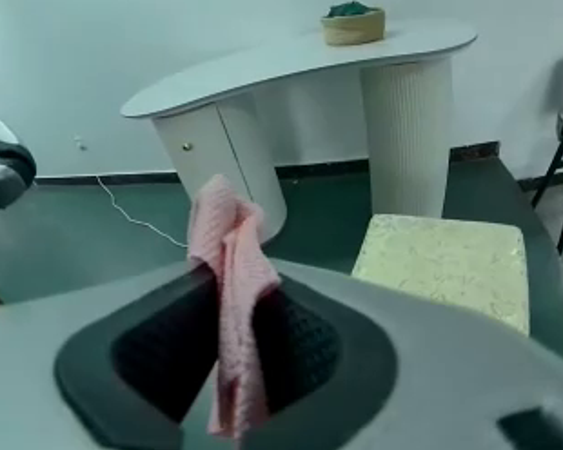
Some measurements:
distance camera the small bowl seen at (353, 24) about 63.3 centimetres
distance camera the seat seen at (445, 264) about 56.1 centimetres
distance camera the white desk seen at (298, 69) about 64.1 centimetres
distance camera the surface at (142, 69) about 118.9 centimetres
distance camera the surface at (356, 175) about 149.4 centimetres
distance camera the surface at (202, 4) about 90.3 centimetres
